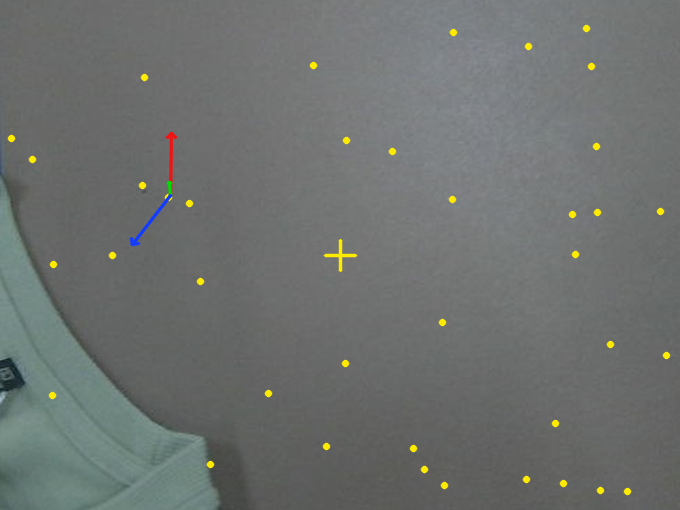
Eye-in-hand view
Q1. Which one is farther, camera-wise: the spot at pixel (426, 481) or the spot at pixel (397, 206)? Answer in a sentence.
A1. Given the spot at pixel (426, 481) and the spot at pixel (397, 206), the farther one from the lens is the spot at pixel (397, 206).

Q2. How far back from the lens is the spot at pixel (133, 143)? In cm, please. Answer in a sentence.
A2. The depth of the spot at pixel (133, 143) is 31.0 centimeters.

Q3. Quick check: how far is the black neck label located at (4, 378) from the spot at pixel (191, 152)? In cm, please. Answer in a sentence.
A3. distance from the black neck label located at (4, 378) to the spot at pixel (191, 152) is roughly 12.8 centimeters

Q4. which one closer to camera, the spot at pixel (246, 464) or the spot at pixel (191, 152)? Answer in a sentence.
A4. The spot at pixel (246, 464) and the spot at pixel (191, 152) differ in depth, and the closer of them is the spot at pixel (246, 464).

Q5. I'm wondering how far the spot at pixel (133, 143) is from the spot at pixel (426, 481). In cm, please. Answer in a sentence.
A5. The actual distance between the spot at pixel (426, 481) and the spot at pixel (133, 143) is close to 20.2 centimeters.

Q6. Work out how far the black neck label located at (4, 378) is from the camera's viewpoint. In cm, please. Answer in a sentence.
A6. Seen from the camera, the black neck label located at (4, 378) lies at a depth of 27.2 centimeters.

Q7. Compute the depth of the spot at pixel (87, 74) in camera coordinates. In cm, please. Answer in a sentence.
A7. The depth at the spot at pixel (87, 74) is 32.8 centimeters.

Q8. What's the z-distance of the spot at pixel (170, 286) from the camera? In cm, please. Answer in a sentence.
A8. Seen from the camera, the spot at pixel (170, 286) lies at a depth of 28.1 centimeters.

